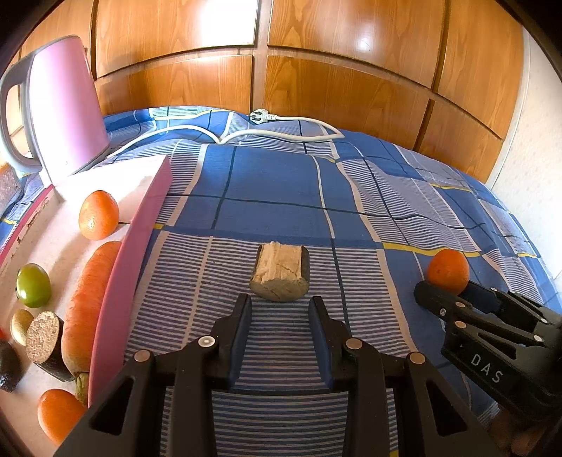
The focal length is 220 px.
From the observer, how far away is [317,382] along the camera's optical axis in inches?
3.61

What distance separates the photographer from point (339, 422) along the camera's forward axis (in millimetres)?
76

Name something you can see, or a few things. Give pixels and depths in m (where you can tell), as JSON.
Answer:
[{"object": "green fruit", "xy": [33, 285]}, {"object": "orange", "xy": [448, 270], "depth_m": 0.124}, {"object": "pink tray", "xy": [140, 239], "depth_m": 0.124}, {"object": "carrot", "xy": [91, 302]}, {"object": "pink kettle", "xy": [66, 109]}, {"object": "white cable", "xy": [282, 136]}]

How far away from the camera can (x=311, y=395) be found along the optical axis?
3.40 inches

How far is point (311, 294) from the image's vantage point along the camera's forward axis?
0.432 feet

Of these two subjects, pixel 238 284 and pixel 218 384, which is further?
pixel 238 284

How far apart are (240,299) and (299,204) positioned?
12.0cm

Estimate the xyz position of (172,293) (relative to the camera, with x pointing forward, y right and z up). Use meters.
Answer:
(0.119, -0.065, -0.029)

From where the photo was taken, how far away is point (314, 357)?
10.2 cm

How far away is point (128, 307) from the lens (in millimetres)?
97

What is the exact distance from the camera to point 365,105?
35.1cm

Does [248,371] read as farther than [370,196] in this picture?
No

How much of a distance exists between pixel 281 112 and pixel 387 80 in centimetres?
23.9

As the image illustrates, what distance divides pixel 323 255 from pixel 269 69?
367 mm

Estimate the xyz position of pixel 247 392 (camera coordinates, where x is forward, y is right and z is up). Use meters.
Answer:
(0.085, -0.015, -0.071)

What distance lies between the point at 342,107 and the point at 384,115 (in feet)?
0.330

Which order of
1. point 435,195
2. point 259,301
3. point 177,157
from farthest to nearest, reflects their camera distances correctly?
point 435,195 > point 177,157 > point 259,301

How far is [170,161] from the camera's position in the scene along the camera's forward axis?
0.217m
